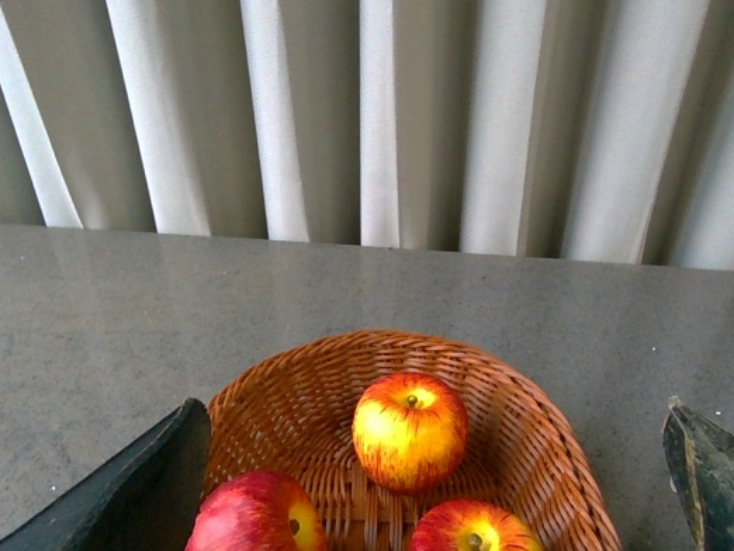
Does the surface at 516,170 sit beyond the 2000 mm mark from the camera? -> No
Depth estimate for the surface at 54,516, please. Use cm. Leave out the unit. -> 6.8
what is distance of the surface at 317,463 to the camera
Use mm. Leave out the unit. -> 389
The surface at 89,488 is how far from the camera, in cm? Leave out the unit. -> 7.3
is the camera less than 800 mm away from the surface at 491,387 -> Yes
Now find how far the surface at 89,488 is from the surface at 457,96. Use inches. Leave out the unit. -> 24.5
